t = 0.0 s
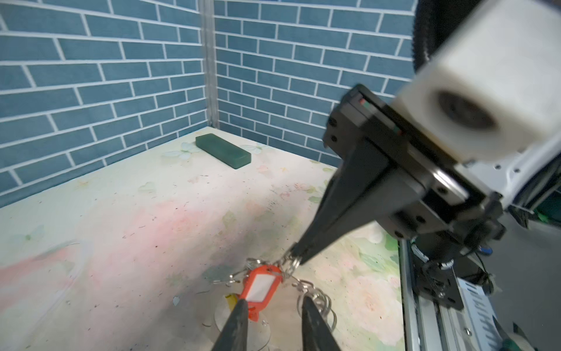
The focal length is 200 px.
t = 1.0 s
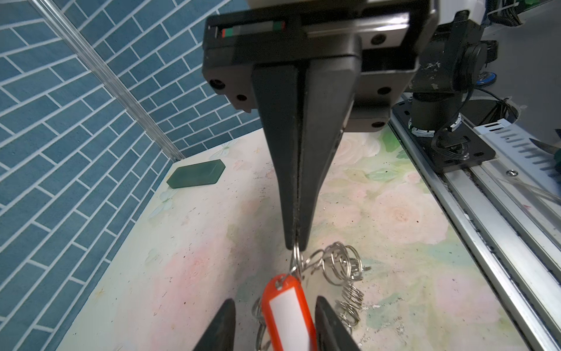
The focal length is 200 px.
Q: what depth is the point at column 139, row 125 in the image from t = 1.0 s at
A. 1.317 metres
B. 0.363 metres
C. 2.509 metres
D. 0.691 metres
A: D. 0.691 metres
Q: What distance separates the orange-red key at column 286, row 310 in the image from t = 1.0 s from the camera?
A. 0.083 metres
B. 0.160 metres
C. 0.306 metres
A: A. 0.083 metres
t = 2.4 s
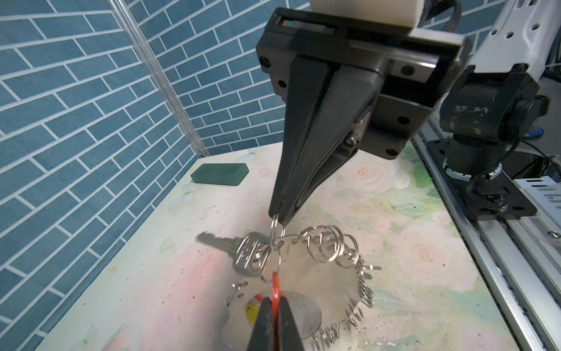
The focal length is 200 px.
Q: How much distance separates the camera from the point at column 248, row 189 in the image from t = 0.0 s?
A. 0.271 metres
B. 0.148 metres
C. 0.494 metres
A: C. 0.494 metres
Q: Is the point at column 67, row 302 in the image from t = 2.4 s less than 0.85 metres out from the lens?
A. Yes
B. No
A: A. Yes
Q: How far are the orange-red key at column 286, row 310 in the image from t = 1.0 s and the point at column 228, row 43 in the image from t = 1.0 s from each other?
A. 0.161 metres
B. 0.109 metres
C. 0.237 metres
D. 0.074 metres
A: B. 0.109 metres
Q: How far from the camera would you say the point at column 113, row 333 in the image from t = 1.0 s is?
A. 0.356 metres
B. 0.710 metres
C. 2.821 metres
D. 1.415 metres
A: A. 0.356 metres
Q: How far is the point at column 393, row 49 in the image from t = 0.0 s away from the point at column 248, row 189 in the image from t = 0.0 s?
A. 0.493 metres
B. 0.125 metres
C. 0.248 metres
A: A. 0.493 metres
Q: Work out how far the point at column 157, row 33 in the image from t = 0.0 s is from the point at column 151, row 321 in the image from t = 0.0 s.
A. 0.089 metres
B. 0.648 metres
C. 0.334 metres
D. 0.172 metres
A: B. 0.648 metres
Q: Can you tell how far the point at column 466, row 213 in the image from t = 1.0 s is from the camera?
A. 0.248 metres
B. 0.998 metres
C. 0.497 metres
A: A. 0.248 metres
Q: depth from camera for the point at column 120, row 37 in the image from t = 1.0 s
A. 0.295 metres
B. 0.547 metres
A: B. 0.547 metres
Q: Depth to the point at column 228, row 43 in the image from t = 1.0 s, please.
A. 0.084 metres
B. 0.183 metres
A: A. 0.084 metres
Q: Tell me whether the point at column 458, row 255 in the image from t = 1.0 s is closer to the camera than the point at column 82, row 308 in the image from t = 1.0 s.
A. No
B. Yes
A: B. Yes
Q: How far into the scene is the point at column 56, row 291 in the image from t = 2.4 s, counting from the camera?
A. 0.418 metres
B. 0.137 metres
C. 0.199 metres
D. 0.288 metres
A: A. 0.418 metres
